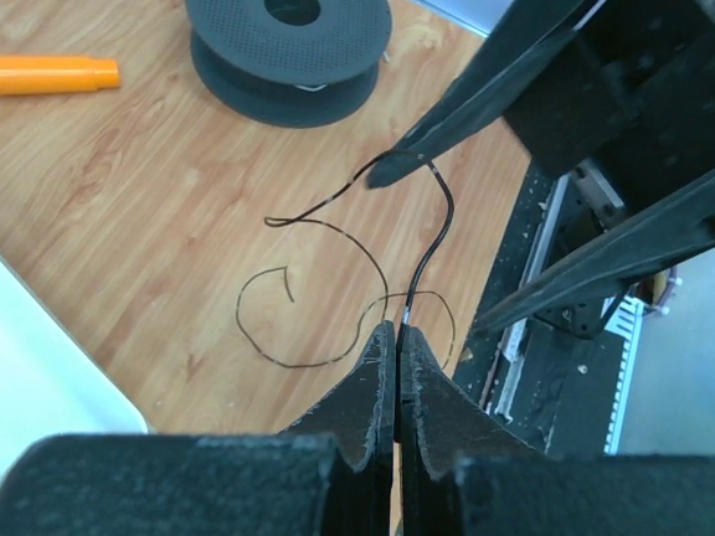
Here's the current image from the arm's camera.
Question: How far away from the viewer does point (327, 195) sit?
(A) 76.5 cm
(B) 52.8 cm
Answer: B

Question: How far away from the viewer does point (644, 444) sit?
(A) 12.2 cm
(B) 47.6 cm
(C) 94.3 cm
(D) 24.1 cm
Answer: B

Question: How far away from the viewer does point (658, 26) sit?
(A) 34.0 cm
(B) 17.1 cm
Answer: B

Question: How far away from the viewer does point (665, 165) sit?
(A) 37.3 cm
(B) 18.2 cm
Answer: B

